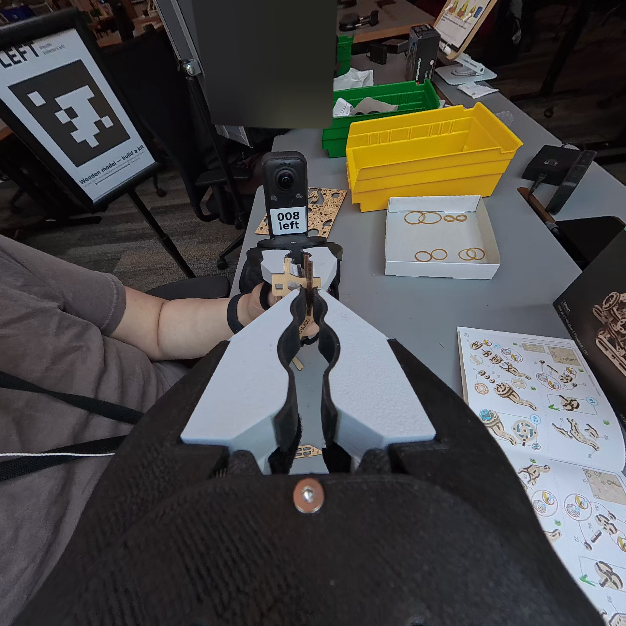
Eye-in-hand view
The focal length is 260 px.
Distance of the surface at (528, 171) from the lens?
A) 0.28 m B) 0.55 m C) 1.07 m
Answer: B) 0.55 m
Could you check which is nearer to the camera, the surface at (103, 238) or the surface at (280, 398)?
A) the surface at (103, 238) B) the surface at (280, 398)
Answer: B) the surface at (280, 398)
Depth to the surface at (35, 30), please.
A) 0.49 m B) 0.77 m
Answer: A) 0.49 m
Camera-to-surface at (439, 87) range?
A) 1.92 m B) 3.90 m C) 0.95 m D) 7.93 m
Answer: C) 0.95 m
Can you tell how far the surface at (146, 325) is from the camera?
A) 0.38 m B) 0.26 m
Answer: A) 0.38 m
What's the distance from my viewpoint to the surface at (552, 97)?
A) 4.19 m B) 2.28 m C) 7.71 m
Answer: B) 2.28 m
